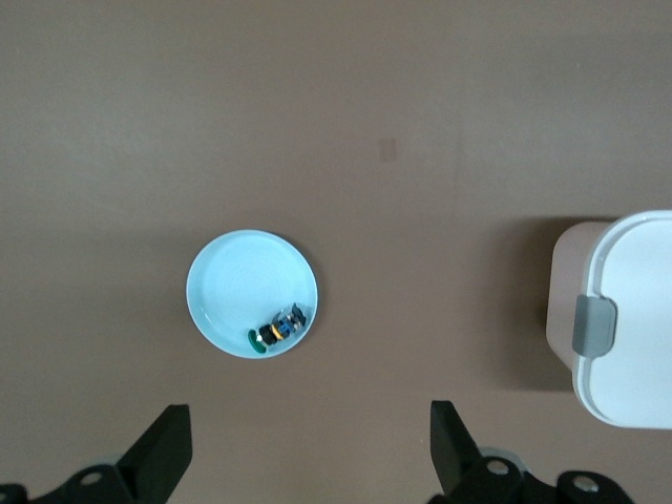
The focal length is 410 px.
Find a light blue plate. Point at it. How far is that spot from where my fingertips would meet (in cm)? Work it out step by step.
Where the fingertips would meet: pixel (313, 410), depth ≈ 16.4 cm
Light blue plate: pixel (248, 273), depth ≈ 58.0 cm
Forward = object depth - fingertip depth = 58.0 - 16.4 = 41.6 cm
Right of the fingertips ≈ -11.9 cm
Down from the fingertips ≈ -3.8 cm
Distance = √(forward² + right² + down²) = √(41.6² + (-11.9)² + (-3.8)²) = 43.4 cm
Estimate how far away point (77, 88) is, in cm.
54.6
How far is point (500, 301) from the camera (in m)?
0.575
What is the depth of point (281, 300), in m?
0.585
